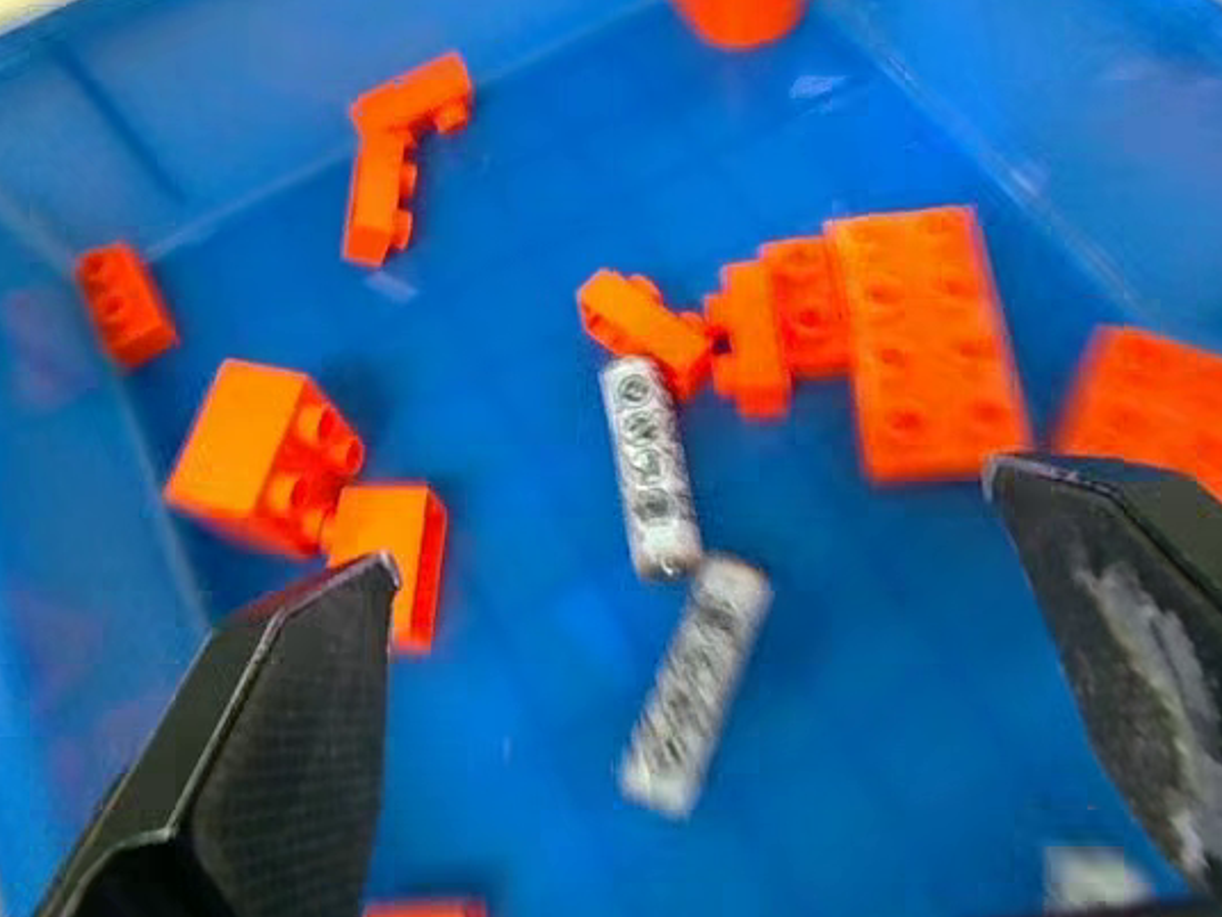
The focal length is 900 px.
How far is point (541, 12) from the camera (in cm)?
23.2
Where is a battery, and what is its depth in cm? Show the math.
Position in the image: (666, 760)
Edges: (650, 805), (740, 562)
Size in the image = sqrt((740 - 650)^2 + (805 - 562)^2) = 259 px
Actual size: about 4.8 cm
Depth = focal length * actual size / size in the image = 900 * 4.8 / 259 = 16.7 cm
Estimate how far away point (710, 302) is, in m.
0.193
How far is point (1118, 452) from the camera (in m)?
0.158
